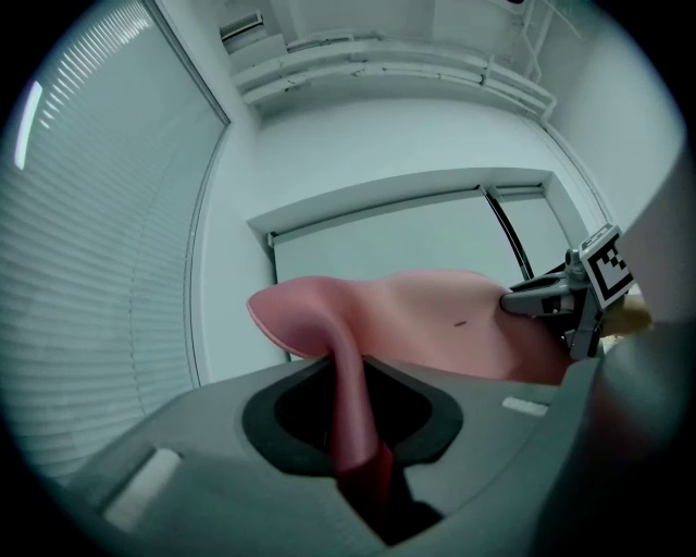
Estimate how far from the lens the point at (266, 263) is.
79.7 cm
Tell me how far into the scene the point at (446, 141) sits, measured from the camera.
71.1 cm
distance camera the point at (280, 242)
83.4 cm
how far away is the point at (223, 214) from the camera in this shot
53.8 cm
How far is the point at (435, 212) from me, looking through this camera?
77.0 cm
